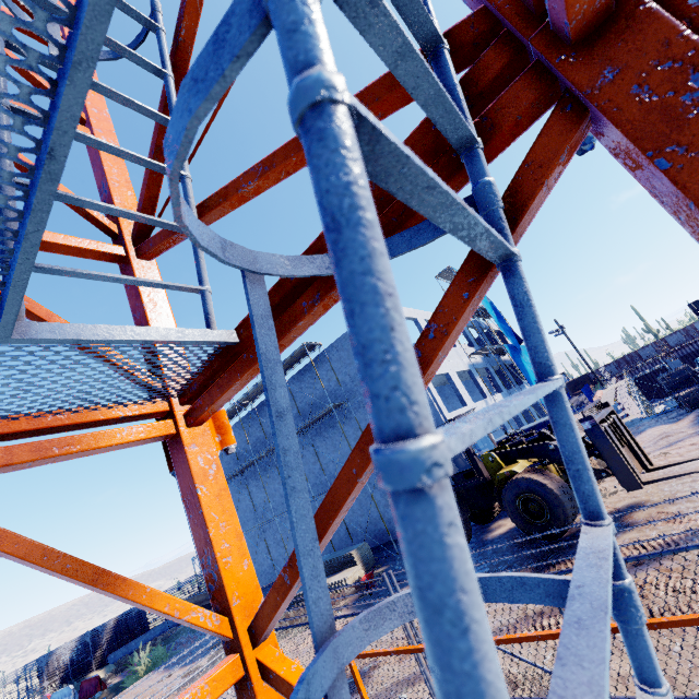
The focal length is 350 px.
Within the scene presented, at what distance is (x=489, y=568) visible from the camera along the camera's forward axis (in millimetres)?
10547

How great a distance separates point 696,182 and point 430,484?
89 centimetres

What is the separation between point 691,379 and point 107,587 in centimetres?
2384

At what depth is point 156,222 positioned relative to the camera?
5.22 ft

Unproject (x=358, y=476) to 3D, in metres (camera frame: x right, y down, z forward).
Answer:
(0.03, 0.46, 1.26)

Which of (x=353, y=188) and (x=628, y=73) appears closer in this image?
(x=353, y=188)

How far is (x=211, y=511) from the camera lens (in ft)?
6.04

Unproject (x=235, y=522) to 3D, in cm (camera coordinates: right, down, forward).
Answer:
(-62, 94, 190)

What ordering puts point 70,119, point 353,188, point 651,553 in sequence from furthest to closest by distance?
point 651,553 → point 70,119 → point 353,188

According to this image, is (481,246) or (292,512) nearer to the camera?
(481,246)

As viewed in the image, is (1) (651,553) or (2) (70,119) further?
(1) (651,553)

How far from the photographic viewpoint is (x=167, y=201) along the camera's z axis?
7.26 feet

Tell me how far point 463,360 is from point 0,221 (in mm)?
24963

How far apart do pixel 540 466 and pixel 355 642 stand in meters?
13.0

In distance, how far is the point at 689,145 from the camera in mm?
700

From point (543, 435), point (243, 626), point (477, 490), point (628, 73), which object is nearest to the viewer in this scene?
point (628, 73)

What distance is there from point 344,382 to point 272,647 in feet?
64.6

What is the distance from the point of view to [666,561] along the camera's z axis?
695cm

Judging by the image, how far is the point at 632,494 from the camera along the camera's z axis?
10797 mm

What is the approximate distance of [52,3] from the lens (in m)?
1.50

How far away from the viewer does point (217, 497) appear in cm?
190

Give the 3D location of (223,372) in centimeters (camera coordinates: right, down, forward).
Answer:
(-68, 13, 189)

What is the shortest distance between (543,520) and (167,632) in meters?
28.6
